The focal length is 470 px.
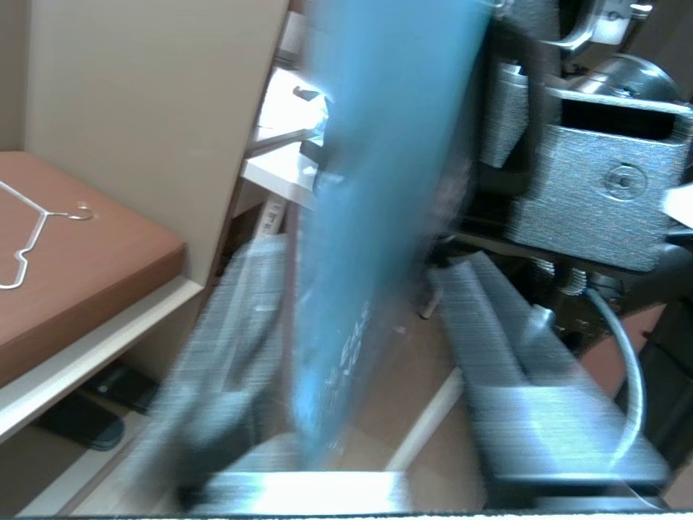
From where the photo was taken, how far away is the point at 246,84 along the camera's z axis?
2.646 feet

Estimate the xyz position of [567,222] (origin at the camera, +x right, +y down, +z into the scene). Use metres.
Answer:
(0.069, -0.012, 0.151)

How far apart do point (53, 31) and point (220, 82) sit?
1.244 feet

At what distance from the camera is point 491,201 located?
15.5cm

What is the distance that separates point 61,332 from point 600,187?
74.2 cm

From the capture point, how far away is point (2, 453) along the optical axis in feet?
2.88

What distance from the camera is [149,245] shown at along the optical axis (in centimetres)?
87.5

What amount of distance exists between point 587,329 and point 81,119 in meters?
1.00

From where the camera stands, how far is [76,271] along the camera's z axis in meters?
0.73

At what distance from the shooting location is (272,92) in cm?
121.7

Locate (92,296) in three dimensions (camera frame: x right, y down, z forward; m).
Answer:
(-0.401, 0.058, 0.711)

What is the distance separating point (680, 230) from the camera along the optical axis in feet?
1.01

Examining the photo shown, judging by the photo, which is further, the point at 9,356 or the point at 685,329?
the point at 9,356

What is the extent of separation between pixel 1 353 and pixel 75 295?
0.453 feet

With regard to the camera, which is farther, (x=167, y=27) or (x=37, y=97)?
(x=37, y=97)

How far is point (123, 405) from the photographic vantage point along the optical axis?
105.9 cm

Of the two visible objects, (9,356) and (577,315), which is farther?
(9,356)

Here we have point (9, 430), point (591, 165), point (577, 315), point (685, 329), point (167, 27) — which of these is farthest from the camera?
point (167, 27)

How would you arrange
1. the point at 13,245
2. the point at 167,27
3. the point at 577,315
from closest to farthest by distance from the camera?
the point at 577,315 < the point at 13,245 < the point at 167,27

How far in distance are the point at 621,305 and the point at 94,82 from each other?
0.97 metres

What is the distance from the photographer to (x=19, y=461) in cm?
87.8

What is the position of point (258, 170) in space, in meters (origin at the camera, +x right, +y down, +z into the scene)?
(-0.163, -0.163, 0.852)

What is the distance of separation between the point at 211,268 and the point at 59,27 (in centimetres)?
55.2
